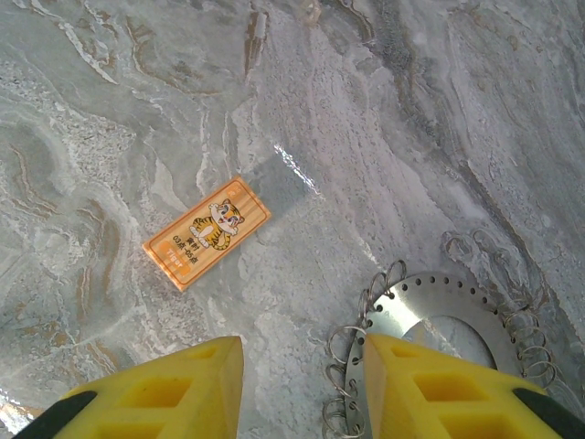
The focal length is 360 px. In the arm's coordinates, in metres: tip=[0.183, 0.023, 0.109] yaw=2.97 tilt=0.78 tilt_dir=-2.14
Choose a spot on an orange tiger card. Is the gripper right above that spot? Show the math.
Orange tiger card: pixel (206, 231)
Where the gripper would land: (231, 335)
Offset right in the image ~ -0.018 m
Offset up in the image ~ 0.050 m
Image right, in the arm's axes = (cos(yaw), sin(yaw)) = (cos(2.97), sin(2.97)) = (-0.985, 0.171)
Image up, in the arm's axes = (-sin(yaw), cos(yaw)) = (-0.171, -0.985)
Move = offset right * image right + offset up * image up = -0.018 * (-0.985, 0.171) + 0.050 * (-0.171, -0.985) = (0.009, -0.052) m
Target = tip + move = (0.183, 0.023) + (0.009, -0.052) = (0.192, -0.029) m
Length of the move = sqrt(0.009**2 + (-0.052)**2) = 0.053 m
Lined up (within 0.02 m)? 0.053 >= 0.02, so no
